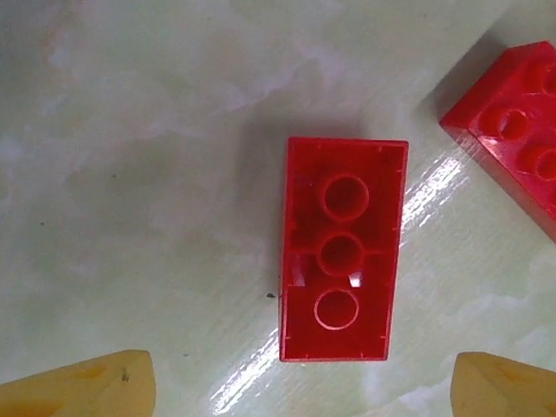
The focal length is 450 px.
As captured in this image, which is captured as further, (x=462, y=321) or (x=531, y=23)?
(x=462, y=321)

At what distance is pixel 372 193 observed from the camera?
4.89 inches

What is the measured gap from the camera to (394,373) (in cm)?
15.8

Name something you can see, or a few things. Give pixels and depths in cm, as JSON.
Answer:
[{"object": "red lego", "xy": [342, 264], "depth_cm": 12.7}, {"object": "table", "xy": [103, 101], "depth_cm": 13.3}]

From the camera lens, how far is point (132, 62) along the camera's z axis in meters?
0.13

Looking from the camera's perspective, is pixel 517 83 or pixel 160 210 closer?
pixel 517 83

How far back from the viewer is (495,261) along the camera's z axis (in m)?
0.15

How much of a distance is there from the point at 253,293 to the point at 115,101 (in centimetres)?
7.3

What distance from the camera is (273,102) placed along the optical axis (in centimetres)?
13.5

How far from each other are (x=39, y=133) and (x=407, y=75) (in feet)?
0.36

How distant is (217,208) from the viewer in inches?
5.58

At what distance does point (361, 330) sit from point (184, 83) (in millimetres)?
89

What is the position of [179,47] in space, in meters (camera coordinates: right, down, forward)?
(-0.028, -0.046, 0.131)

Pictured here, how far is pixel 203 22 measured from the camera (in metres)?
0.13

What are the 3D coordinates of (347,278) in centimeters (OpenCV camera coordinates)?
(2.0, 2.0, 13.0)

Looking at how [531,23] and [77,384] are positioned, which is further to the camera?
[531,23]

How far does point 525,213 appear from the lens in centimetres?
14.7
